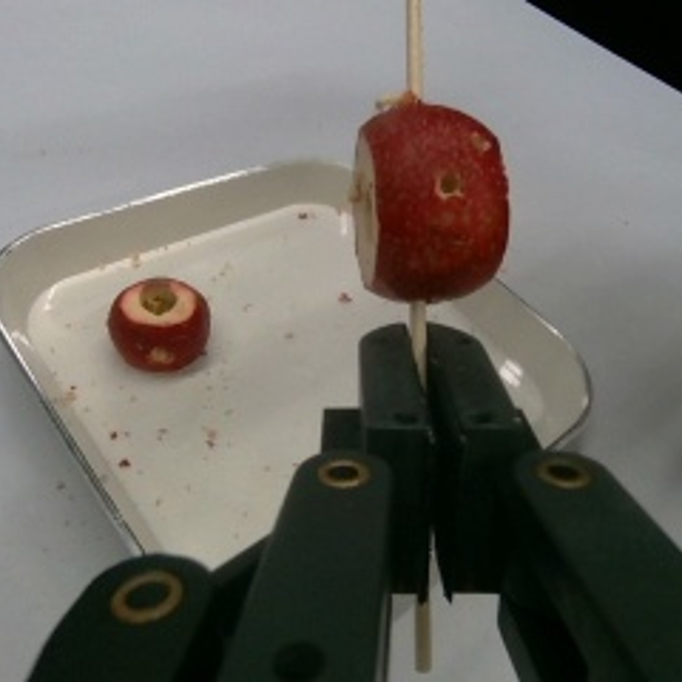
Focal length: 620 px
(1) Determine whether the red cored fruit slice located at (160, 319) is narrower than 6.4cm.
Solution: yes
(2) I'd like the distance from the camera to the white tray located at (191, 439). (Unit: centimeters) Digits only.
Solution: 17.4
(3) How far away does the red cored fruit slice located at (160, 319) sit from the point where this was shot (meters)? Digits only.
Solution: 0.177
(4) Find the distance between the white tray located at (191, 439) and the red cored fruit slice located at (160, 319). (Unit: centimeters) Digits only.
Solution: 3.5
